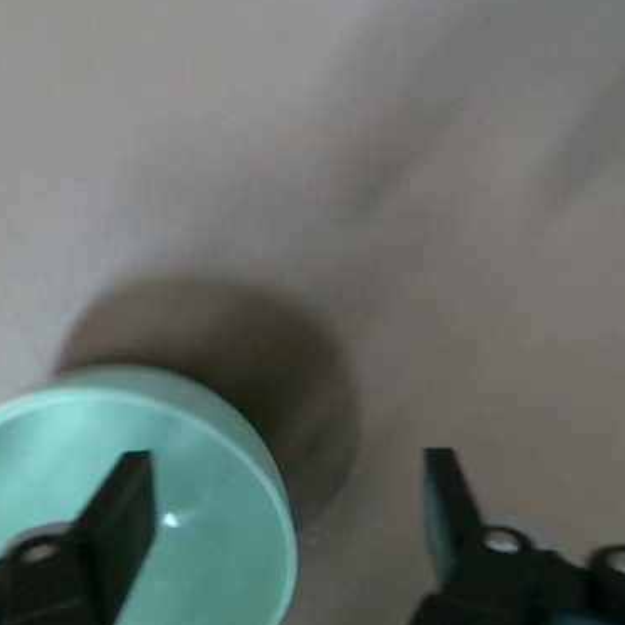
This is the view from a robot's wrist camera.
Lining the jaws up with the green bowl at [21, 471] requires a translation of 4.5 inches left and 1.8 inches down.
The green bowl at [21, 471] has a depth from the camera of 10.3 inches.
